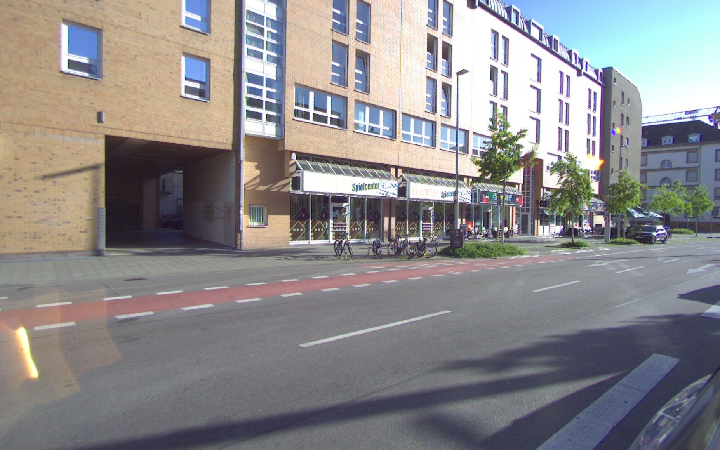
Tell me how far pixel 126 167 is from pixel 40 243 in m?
14.5

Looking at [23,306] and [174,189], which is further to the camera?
[174,189]

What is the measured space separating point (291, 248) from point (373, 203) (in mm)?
7308

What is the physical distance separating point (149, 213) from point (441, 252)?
23.4 m

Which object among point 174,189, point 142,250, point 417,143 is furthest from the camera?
point 174,189

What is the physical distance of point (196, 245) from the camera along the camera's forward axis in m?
17.4

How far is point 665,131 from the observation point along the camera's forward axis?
73036 millimetres

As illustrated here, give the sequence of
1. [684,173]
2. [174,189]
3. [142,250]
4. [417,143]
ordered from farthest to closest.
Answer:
1. [684,173]
2. [174,189]
3. [417,143]
4. [142,250]

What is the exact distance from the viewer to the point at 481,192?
95.0ft

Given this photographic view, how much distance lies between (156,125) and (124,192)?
16565mm

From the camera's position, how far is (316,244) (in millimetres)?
20970

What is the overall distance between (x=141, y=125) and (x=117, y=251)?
4.70 metres

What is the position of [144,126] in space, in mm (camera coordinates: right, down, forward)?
(-8343, -3669, 14889)

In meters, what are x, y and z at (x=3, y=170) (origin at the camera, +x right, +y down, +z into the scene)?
(-11.44, -1.69, 12.35)

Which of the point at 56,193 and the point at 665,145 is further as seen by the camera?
the point at 665,145

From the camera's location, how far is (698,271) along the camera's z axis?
12.4m

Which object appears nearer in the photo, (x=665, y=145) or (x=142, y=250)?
(x=142, y=250)

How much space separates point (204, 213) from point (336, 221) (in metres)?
7.09

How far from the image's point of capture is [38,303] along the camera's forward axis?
708 cm

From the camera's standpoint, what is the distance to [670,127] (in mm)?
73273

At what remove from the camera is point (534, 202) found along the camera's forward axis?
37425 millimetres

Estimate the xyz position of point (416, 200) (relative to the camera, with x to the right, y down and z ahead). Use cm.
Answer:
(389, -162, 2652)

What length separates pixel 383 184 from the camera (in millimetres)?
22433
